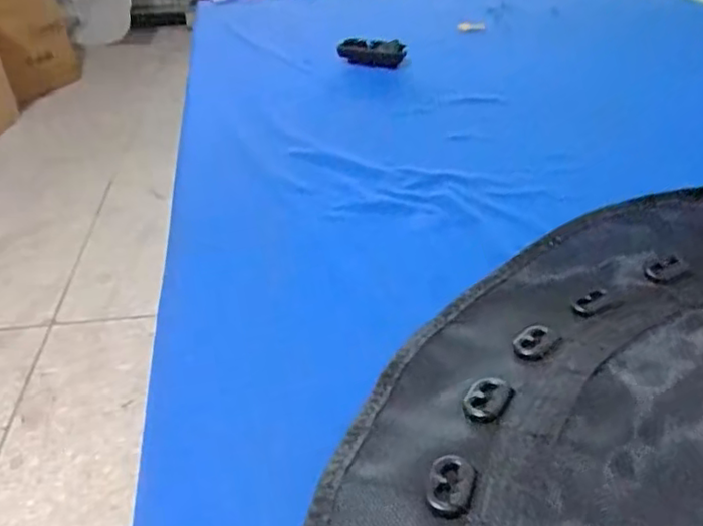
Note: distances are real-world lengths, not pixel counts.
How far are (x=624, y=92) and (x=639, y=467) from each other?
110.1 cm

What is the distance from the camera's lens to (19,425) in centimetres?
141.4

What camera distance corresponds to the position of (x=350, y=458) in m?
0.407

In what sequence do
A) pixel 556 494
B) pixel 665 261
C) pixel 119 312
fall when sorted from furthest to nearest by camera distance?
pixel 119 312
pixel 665 261
pixel 556 494

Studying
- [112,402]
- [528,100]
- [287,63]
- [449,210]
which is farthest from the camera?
[112,402]

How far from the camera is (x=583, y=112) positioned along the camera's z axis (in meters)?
1.306

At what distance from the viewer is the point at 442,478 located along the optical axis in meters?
0.388

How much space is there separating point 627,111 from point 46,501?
1374 millimetres

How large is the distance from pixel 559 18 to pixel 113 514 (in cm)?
134.9

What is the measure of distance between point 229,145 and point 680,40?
986 mm

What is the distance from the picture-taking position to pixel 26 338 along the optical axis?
5.326ft

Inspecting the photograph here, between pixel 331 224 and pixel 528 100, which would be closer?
pixel 331 224

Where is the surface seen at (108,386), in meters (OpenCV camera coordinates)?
(-0.565, 0.289, 1.509)

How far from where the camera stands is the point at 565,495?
0.379m

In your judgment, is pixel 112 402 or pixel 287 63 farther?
pixel 112 402

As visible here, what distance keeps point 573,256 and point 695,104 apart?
893 millimetres

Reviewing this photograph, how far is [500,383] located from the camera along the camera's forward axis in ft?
1.507

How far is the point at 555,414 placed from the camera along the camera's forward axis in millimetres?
432

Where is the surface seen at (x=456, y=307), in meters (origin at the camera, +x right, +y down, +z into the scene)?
(0.088, 0.037, 0.542)

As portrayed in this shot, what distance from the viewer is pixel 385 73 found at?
1.134m

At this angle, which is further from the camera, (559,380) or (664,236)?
(664,236)

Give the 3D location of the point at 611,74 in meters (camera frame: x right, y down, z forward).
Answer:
(0.531, -0.385, 1.326)

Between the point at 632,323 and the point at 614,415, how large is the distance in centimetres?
11.5
